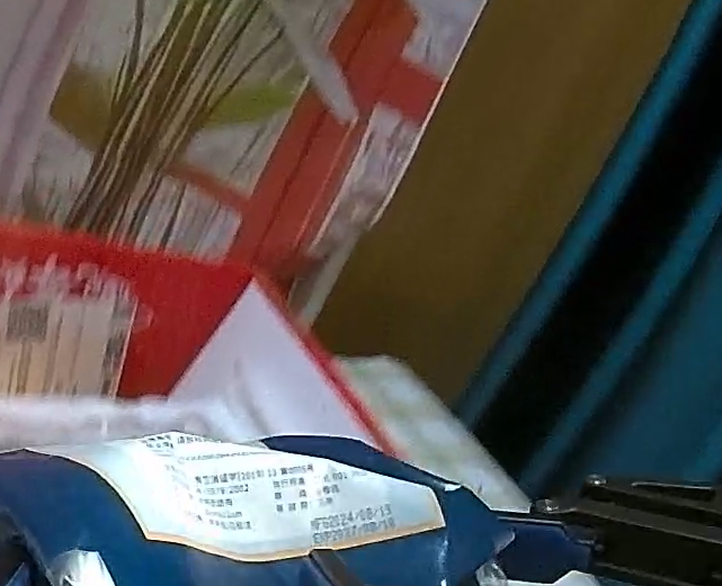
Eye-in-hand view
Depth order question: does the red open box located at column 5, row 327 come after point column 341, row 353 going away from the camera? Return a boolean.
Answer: false
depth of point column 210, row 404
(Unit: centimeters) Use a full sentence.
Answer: The estimated depth of point column 210, row 404 from the camera is 47 cm.
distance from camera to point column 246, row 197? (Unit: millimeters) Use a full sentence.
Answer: In camera coordinates, point column 246, row 197 has a depth of 678 mm.
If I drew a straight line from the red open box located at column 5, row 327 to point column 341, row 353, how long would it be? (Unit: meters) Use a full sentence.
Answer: The direct distance between the red open box located at column 5, row 327 and point column 341, row 353 works out to 0.43 m.
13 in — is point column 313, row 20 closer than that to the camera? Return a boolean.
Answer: false
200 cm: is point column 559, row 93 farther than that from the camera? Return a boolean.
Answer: false
